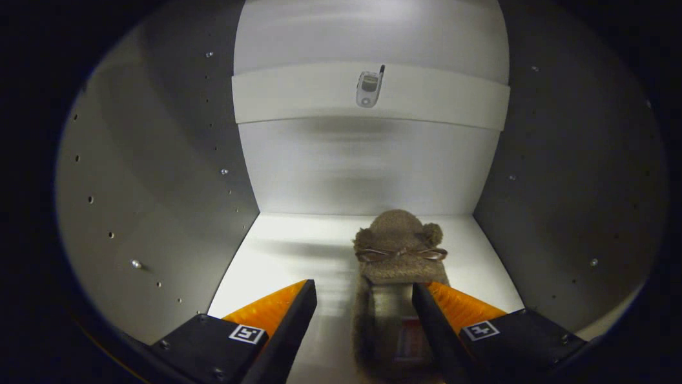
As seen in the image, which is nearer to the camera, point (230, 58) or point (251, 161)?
point (230, 58)

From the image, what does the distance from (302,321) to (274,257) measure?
0.136 m

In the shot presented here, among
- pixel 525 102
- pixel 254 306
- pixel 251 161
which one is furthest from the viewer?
pixel 251 161

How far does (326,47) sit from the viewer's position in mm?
175

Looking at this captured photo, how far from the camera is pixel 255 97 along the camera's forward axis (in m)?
0.213

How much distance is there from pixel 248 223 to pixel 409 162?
237mm

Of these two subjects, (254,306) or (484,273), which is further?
(484,273)

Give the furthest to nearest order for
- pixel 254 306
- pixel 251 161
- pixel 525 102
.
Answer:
pixel 251 161, pixel 525 102, pixel 254 306

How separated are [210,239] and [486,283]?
308 mm

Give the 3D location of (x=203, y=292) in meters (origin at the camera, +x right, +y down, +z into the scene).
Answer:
(-0.146, 0.115, 0.159)

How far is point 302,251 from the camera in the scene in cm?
23.9

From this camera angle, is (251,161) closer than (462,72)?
No

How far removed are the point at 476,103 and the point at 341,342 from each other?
0.316 m

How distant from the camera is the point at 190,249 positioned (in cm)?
15.7

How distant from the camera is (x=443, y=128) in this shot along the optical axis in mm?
216

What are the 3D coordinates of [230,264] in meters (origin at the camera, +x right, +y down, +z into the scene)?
(-0.135, 0.098, 0.217)

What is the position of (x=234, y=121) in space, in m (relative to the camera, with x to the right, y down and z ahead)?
(-0.136, -0.100, 0.230)

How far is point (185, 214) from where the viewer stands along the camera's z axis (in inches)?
6.14

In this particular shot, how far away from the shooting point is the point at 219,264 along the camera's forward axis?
0.200 m

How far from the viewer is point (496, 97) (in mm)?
179

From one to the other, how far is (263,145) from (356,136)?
11.6 centimetres

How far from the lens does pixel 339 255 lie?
9.18 inches

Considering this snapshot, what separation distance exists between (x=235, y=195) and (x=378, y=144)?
0.191 m
